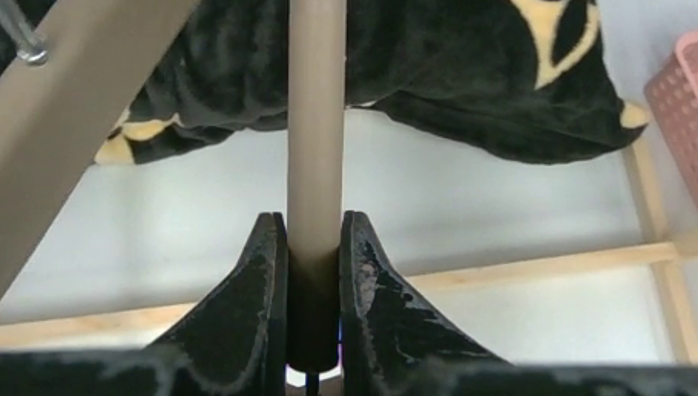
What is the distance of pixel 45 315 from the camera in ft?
1.85

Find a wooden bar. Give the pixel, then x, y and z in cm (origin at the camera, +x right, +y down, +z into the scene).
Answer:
(315, 75), at (-0.6, -2.1, 11.5)

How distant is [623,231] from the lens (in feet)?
1.97

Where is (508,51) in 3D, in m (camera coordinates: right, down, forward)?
(0.118, -0.109, 0.487)

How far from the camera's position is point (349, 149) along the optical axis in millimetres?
609

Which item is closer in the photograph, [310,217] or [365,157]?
[310,217]

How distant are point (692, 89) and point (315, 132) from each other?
20.80 inches

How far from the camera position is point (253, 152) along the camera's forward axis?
605 mm

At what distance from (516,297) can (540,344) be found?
0.141 ft

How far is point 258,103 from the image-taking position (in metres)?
0.52

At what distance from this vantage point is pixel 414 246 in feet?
1.94

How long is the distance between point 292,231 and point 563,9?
16.41 inches

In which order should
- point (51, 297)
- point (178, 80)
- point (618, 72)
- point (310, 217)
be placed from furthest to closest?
point (618, 72) → point (51, 297) → point (178, 80) → point (310, 217)

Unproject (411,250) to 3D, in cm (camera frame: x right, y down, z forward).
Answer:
(5.4, 4.5, 59.0)

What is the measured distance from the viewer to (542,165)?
2.008ft

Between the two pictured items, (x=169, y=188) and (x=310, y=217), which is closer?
(x=310, y=217)

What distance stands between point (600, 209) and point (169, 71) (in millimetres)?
394

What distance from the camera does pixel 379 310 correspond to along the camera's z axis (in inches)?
3.57
